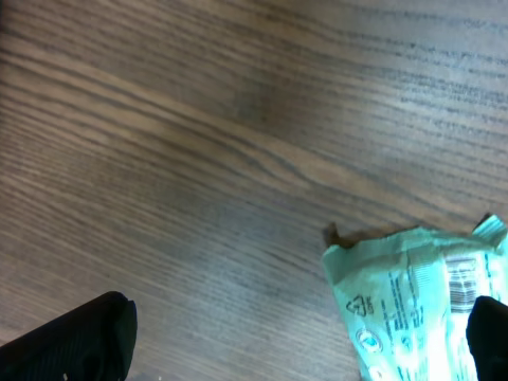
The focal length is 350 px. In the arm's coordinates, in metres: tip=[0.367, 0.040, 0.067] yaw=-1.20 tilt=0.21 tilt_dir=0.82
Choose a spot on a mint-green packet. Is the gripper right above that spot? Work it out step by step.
Mint-green packet: at (407, 279)
Spot straight below the gripper: (308, 221)
Gap right in the picture ≈ 0.045 m
Gap up in the picture ≈ -0.017 m
Picture right, in the arm's axes = (cos(yaw), sin(yaw)) = (cos(-1.20), sin(-1.20)) = (0.362, -0.932)
Picture up, in the arm's axes = (-sin(yaw), cos(yaw)) = (0.932, 0.362)
Move = gap right * picture right + gap up * picture up = 0.045 * (0.362, -0.932) + (-0.017) * (0.932, 0.362) = (0.000, -0.048) m
Target = tip + move = (0.367, 0.040) + (0.000, -0.048) = (0.367, -0.008) m
Length of the move = sqrt(0.000^2 + (-0.048)^2) = 0.048 m
Lined up (within 0.02 m)? 0.048 >= 0.02, so no
